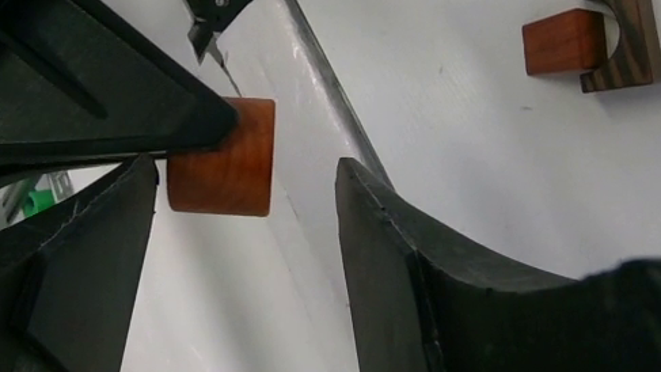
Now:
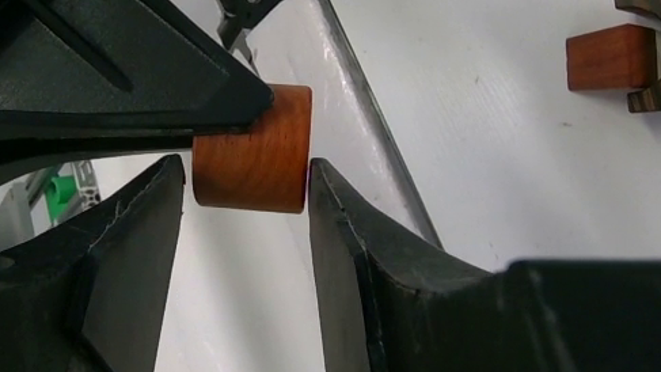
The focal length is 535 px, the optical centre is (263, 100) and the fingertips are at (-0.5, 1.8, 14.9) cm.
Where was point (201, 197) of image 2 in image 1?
[176, 204]
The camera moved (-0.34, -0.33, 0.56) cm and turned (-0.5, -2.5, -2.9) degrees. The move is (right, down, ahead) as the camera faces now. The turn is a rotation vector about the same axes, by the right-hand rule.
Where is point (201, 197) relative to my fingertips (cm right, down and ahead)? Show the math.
Match in image 1: (176, 204)
Lens distortion: small
With the camera's turn undone = (176, 204) rotated by (0.5, 2.5, 2.9) degrees = (195, 195)
Shift in x = 195 - 201 = -6 px, too small to triangulate
Depth by eye ≈ 14.6 cm
Right of the camera = (x - centre x) * depth / focal length = (201 - 263) * 14.6 / 535 = -1.7 cm
Down from the camera = (y - centre y) * depth / focal length = (197 - 100) * 14.6 / 535 = 2.6 cm
From the fingertips = (right, down, depth) - fingertips = (-1.7, 2.6, 14.6) - (-0.5, 1.8, 14.9) = (-1.2, 0.8, -0.3) cm
Would the fingertips close on that exact spot? yes
